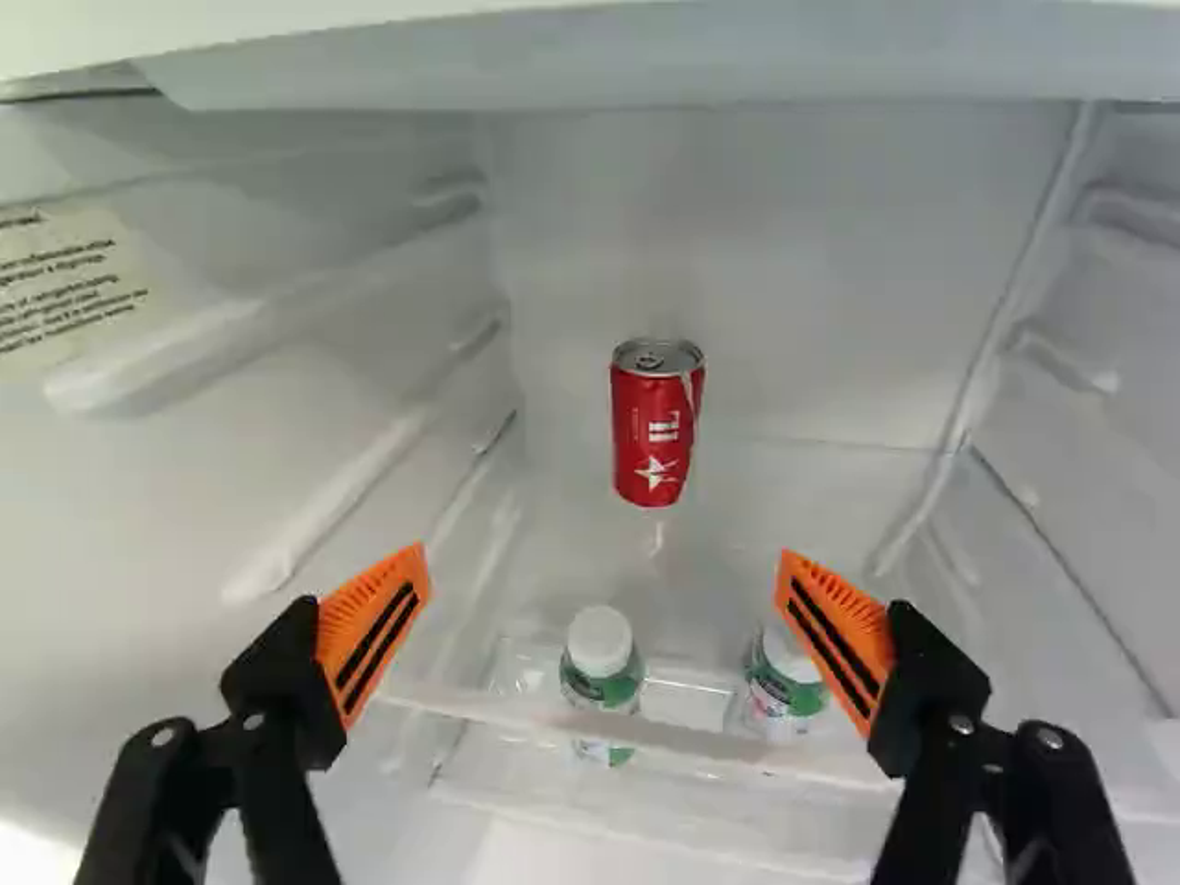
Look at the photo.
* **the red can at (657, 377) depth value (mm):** 248
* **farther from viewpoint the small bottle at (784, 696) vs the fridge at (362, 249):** small bottle
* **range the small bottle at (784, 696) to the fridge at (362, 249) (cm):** 34
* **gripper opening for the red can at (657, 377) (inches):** 2
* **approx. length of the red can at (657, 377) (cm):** 11
